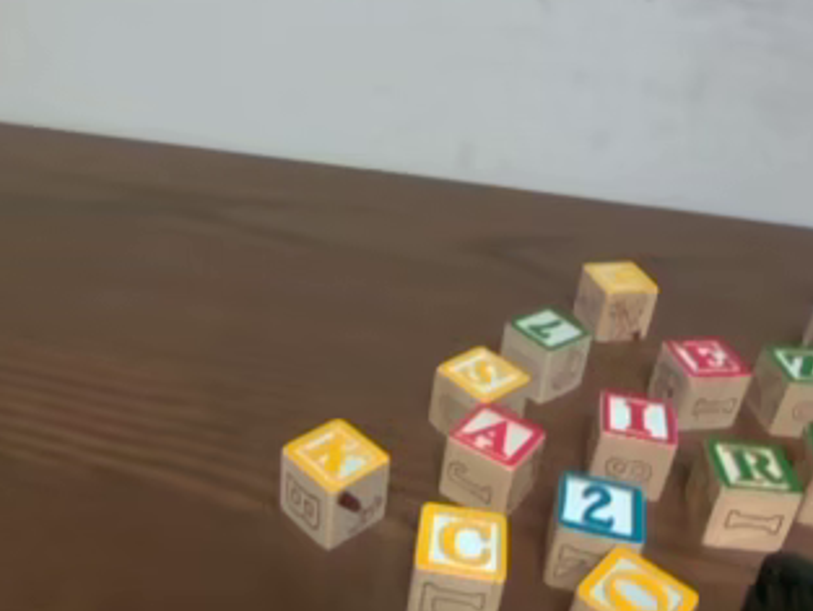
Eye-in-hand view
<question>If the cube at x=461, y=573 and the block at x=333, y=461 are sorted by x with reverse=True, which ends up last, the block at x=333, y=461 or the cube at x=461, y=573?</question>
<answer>The block</answer>
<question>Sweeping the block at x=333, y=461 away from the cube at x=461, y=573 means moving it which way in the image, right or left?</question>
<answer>Left</answer>
